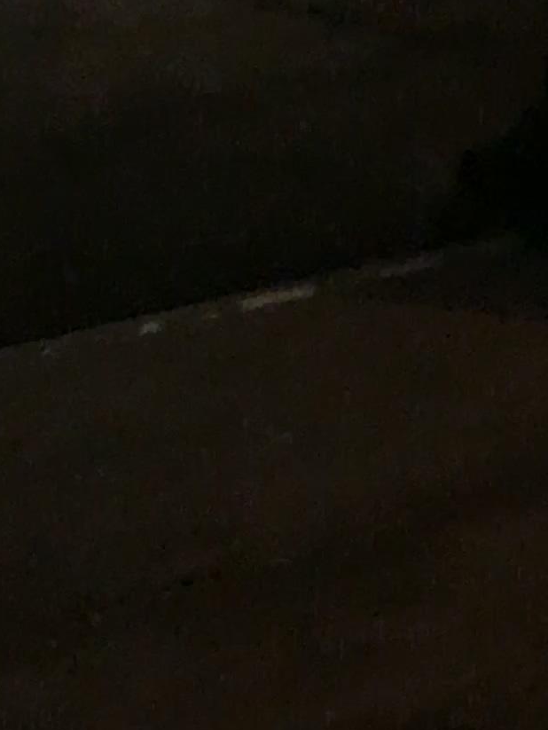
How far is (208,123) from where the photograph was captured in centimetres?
494

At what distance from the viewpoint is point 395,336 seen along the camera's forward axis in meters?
3.03

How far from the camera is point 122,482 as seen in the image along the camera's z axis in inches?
99.5

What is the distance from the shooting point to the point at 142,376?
2.90 metres

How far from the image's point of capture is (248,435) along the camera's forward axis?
2.67 meters

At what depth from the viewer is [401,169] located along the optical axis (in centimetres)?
448

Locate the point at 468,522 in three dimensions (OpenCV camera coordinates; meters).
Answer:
(0.33, 0.27, 2.39)

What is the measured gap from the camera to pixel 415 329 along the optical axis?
306cm

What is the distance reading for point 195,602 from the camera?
2.21 meters

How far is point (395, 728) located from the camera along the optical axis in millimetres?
1959
